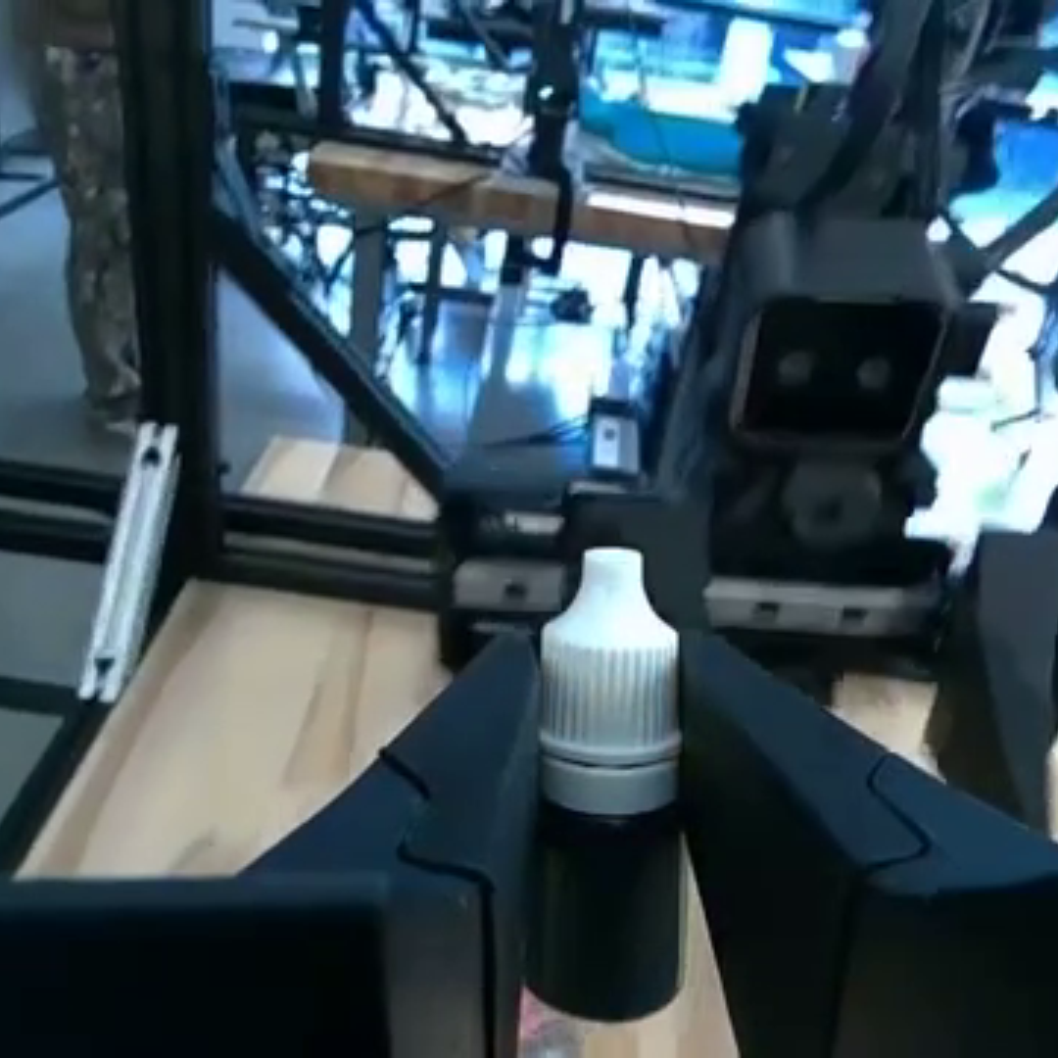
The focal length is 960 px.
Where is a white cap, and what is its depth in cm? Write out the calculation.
Location: (606, 645)
Edge pixels: (611, 551), (611, 815)
Span in the image = 815 − 551 = 264 px
Physical span ≈ 2.7 cm
Depth = focal length × physical span / span in the image = 960 × 2.7 / 264 = 9.8 cm
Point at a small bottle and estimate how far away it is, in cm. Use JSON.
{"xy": [606, 886], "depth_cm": 9.3}
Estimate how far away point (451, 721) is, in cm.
8.2
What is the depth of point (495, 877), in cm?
6.5
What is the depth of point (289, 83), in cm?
160.1
